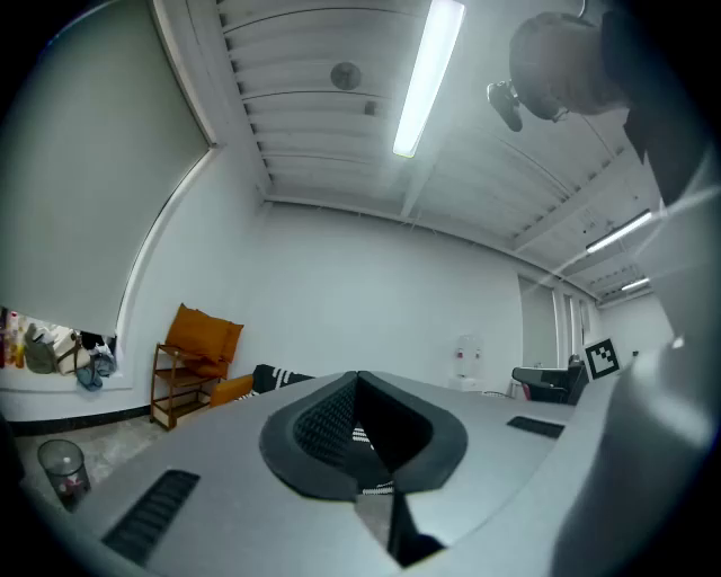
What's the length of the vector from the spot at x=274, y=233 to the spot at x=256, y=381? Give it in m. That's roughly 1.756 meters.
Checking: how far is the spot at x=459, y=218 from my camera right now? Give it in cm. Roughly 207.9 centimeters from the viewpoint.
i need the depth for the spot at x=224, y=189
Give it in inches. It's roughly 52.9 inches from the lens.
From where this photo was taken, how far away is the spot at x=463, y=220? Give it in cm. It's about 209.6 centimeters away.
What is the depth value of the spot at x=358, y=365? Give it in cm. I'd say 167.7 centimeters.
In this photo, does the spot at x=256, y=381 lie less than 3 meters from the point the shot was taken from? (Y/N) Y
